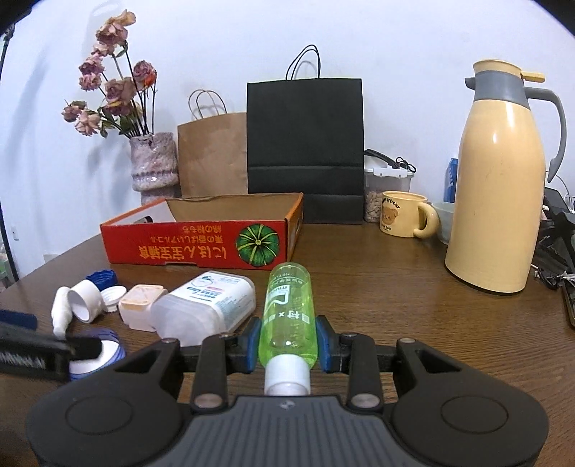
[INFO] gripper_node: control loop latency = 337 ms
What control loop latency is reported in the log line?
The reported control loop latency is 337 ms.
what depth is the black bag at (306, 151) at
0.53 m.
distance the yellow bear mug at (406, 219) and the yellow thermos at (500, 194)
0.23 m.
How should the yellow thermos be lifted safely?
Upright, by its handle.
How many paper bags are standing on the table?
Two paper bags.
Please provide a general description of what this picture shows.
The picture shows a robot gripper near a green bottle on a wooden table, with a red box, a vase of flowers, paper bags, a mug and a thermos behind it.
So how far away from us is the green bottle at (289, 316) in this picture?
0.13 m.
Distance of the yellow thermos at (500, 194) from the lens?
0.24 m.
